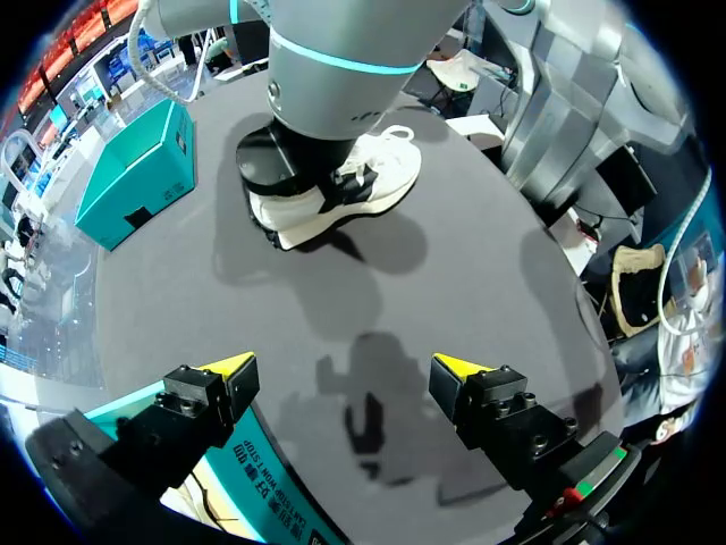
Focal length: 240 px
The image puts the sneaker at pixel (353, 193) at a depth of 32.3 cm.
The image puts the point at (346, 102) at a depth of 11.7 cm.
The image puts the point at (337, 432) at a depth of 25.7 cm.
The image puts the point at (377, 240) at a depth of 36.0 cm.
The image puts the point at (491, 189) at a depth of 40.6 cm.
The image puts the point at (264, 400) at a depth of 27.1 cm.
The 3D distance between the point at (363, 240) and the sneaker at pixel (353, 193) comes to 7.3 cm.
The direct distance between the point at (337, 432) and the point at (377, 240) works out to 27.9 cm.
